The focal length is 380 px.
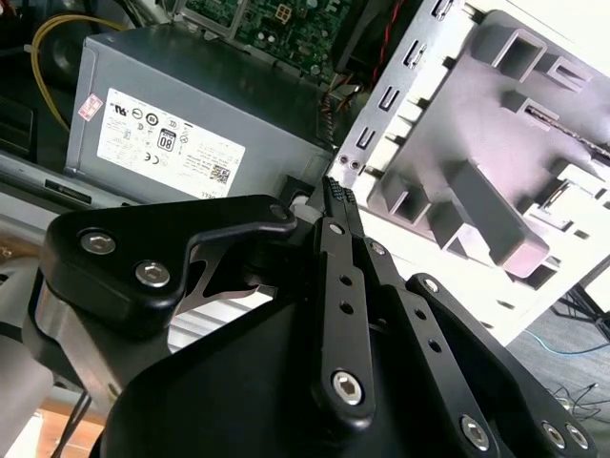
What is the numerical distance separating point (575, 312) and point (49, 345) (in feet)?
6.538

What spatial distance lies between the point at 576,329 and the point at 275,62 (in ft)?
6.323

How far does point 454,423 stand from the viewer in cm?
6.4

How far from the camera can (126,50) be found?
19.6cm

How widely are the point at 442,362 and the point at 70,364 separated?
0.082m

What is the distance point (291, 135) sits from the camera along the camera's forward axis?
0.208 meters

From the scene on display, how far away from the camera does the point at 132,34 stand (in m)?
0.222

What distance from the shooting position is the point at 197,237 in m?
0.090

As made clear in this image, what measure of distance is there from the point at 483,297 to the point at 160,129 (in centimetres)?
42.6

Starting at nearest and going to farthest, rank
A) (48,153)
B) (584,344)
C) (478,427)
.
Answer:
1. (478,427)
2. (48,153)
3. (584,344)

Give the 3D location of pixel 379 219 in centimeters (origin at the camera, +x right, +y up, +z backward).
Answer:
(8.4, 0.8, -41.8)

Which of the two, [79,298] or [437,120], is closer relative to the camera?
[79,298]

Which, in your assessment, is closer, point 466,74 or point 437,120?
point 466,74

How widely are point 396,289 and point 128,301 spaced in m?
0.065

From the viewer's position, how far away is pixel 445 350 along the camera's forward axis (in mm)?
84

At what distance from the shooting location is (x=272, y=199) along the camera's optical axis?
120 mm

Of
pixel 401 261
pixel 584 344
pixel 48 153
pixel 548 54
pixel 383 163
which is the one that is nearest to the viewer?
pixel 48 153

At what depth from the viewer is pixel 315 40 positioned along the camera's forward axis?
0.310 m

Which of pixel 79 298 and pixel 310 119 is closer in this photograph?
pixel 79 298

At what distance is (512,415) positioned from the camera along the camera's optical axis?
82 millimetres

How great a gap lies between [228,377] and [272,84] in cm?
25.1

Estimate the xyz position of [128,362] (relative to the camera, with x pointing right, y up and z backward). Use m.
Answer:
(-0.032, -0.025, -0.068)

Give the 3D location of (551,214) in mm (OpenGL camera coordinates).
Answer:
(254, 13, -384)
